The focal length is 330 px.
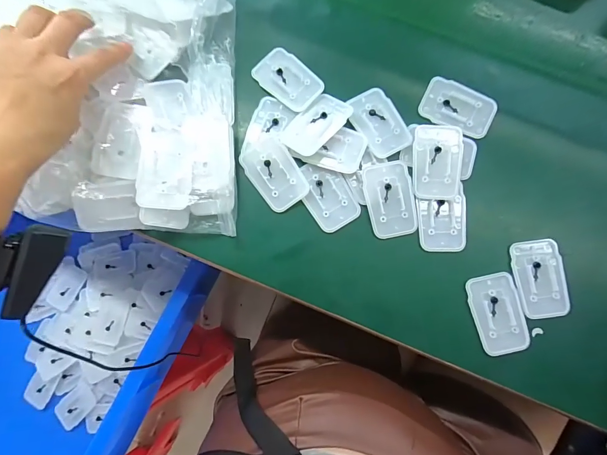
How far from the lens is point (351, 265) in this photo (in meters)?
0.320

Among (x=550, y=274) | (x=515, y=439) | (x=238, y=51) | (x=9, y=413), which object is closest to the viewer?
(x=550, y=274)

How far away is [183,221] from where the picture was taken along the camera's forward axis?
0.316 m

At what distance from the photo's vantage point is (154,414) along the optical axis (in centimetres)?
93.2

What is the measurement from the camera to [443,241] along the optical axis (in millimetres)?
315

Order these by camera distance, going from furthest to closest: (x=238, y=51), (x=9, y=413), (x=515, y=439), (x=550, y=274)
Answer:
(x=9, y=413) → (x=515, y=439) → (x=238, y=51) → (x=550, y=274)

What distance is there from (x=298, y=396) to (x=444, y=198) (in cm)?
24.5

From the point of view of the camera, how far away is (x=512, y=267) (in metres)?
0.309

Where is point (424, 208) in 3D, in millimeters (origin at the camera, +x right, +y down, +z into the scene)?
(114, -18, 316)

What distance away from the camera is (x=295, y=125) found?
12.84 inches

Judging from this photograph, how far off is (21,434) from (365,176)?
62.4cm

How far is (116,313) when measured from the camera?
0.514 m

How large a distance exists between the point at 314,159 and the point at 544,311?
0.826ft

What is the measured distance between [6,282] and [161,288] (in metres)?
0.264

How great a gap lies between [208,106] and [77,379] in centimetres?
47.7

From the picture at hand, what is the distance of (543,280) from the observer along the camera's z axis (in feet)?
1.000

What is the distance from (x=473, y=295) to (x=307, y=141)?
0.208 metres

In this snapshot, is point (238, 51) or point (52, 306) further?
point (52, 306)

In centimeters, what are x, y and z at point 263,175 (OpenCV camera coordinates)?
(-3.8, -5.0, 32.0)

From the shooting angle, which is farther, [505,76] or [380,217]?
[505,76]

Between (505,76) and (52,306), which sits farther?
(52,306)

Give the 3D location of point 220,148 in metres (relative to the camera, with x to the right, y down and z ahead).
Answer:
(-0.078, -0.075, 0.314)

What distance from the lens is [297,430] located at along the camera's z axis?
0.319 metres
